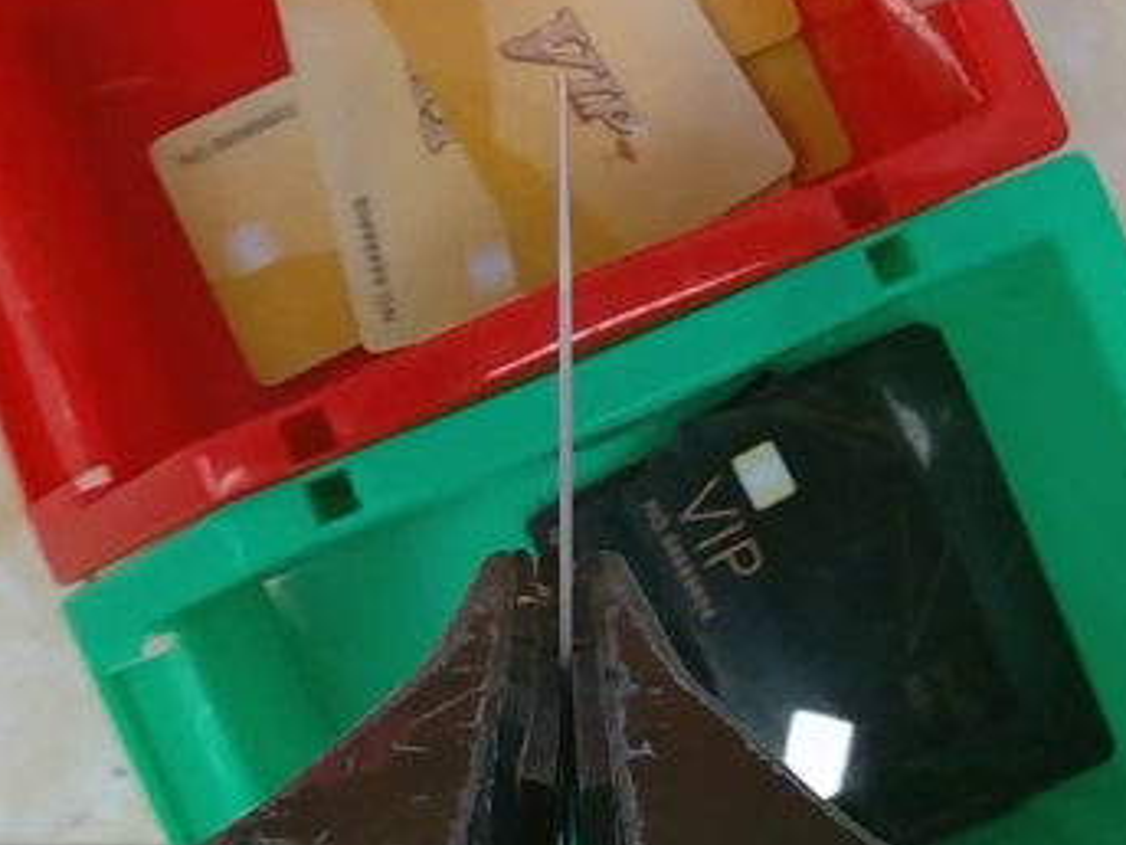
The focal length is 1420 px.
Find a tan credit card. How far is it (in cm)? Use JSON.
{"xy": [237, 168], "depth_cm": 27.7}
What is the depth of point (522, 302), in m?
0.210
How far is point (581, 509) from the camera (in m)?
0.271
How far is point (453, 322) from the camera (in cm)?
27.2
